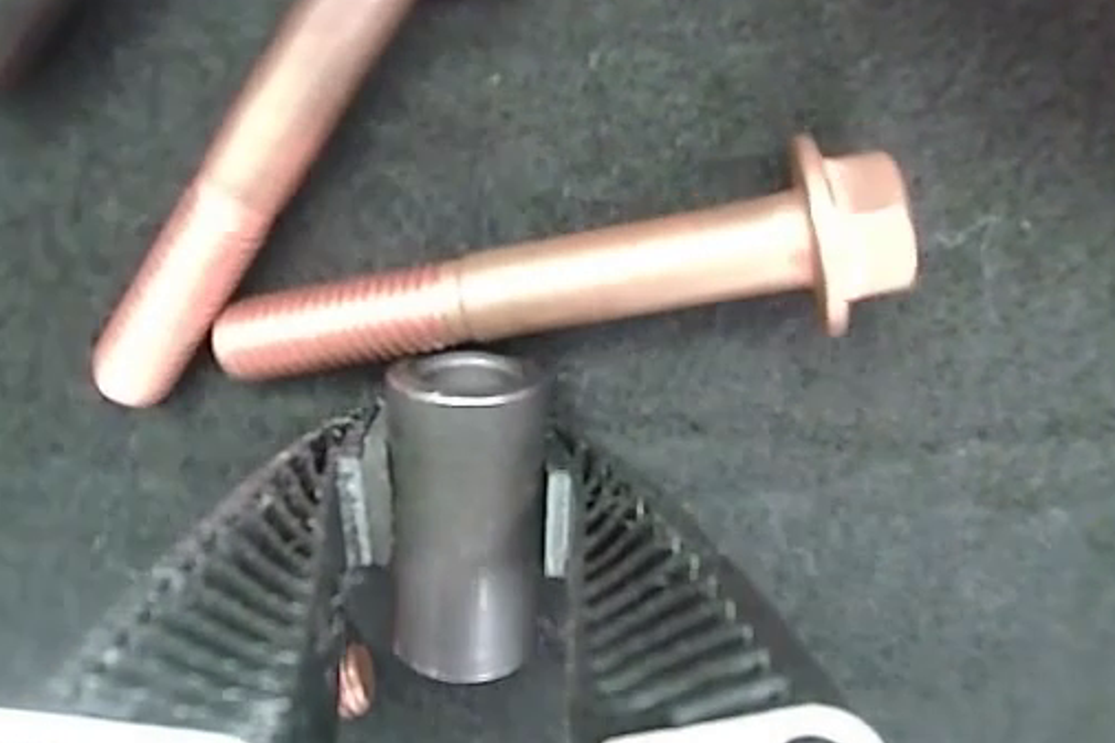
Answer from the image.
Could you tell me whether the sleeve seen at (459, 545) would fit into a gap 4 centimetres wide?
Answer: Yes.
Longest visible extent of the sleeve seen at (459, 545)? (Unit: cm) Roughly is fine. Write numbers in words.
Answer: Four centimetres.
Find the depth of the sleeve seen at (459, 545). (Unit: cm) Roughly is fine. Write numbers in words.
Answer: Eleven centimetres.
